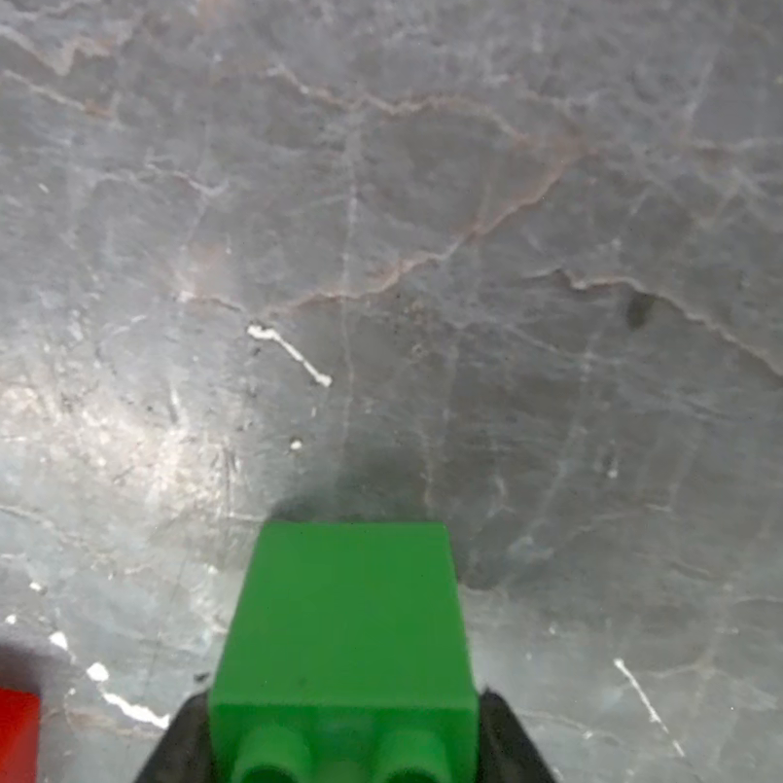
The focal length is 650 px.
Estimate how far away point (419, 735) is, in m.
0.076
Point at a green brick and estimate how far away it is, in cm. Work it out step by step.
Location: (341, 694)
Edge pixels: (210, 727), (475, 730)
Apparent size = √((475 − 210)² + (730 − 727)²) = 265 px
Actual size ≈ 3.2 cm
Depth = focal length × actual size / apparent size = 650 × 3.2 / 265 = 7.8 cm
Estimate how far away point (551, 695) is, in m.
0.119
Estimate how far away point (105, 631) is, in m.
0.120
